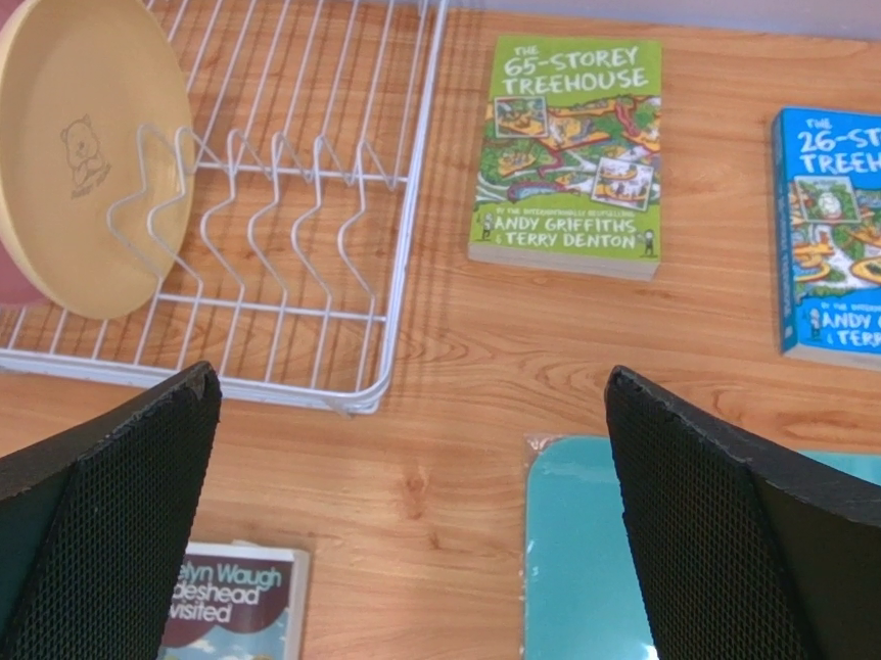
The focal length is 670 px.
1. Should a rope on the dish rack located at [273, 232] be pulled leftwards to centre it in the frame?
no
2. If you push the tan plate located at [82, 171] toward the centre of the photo, on which side of it are you, right or left?
left
